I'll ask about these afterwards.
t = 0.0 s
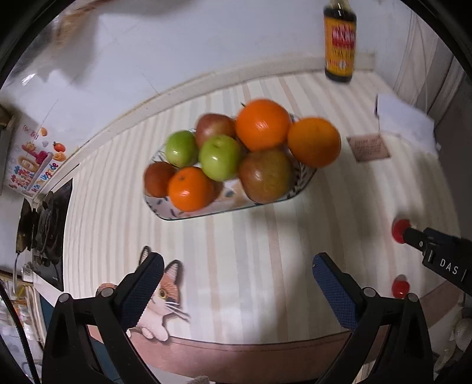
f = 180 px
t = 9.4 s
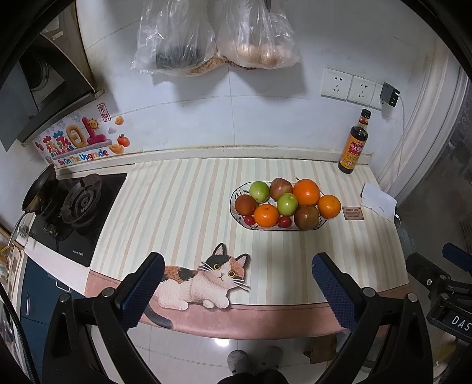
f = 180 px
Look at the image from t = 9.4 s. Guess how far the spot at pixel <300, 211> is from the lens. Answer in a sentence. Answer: The spot at pixel <300, 211> appears at a camera distance of 412 mm.
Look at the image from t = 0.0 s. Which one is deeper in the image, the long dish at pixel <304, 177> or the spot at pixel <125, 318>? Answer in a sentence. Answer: Of the spot at pixel <125, 318> and the long dish at pixel <304, 177>, the camera is farther from the long dish at pixel <304, 177>.
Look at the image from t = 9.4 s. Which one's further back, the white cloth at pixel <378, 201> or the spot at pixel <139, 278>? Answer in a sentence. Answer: From the camera's viewpoint, the farther of the white cloth at pixel <378, 201> and the spot at pixel <139, 278> is the white cloth at pixel <378, 201>.
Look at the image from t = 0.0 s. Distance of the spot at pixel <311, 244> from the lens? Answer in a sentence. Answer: Measured from the camera, the spot at pixel <311, 244> is 205 mm away.
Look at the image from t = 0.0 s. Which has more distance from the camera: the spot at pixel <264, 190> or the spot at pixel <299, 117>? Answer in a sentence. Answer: Seen from the camera, of the spot at pixel <299, 117> and the spot at pixel <264, 190> the further one is the spot at pixel <299, 117>.
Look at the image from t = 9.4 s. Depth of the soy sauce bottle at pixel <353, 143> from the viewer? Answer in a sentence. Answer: The camera is separated from the soy sauce bottle at pixel <353, 143> by 466 mm.
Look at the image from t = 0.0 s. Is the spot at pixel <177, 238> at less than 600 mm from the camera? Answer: yes
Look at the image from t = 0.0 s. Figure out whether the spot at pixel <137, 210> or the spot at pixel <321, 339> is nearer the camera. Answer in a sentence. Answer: When the spot at pixel <321, 339> and the spot at pixel <137, 210> are compared by distance to the camera, the closer is the spot at pixel <321, 339>.
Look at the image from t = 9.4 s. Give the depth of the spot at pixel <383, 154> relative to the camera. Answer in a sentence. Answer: The z-distance from the camera to the spot at pixel <383, 154> is 518 mm.
